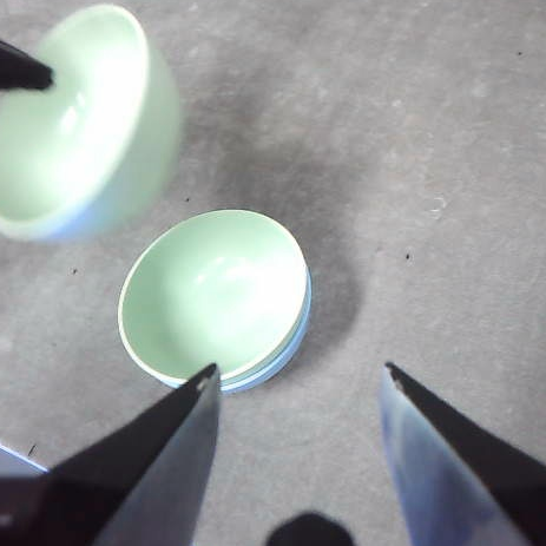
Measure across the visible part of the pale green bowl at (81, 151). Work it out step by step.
Actual size ≈ 13.2 cm
Edge pixels: (20, 238), (149, 43)
Size in the image = √((149 - 20)² + (238 - 43)²) = 234 px
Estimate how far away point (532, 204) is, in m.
0.42
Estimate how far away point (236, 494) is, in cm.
36.7
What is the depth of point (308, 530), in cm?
20.4
